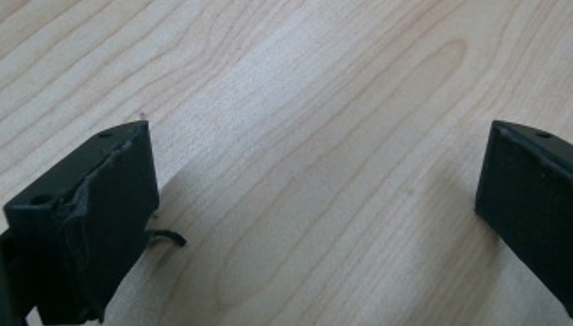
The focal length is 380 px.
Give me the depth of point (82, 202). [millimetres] 62 mm.
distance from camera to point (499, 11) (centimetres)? 12.3 cm.
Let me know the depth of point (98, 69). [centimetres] 11.4 cm.
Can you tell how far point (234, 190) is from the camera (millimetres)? 100 mm.
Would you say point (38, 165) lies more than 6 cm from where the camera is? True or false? True.
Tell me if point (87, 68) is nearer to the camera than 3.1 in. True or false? False.
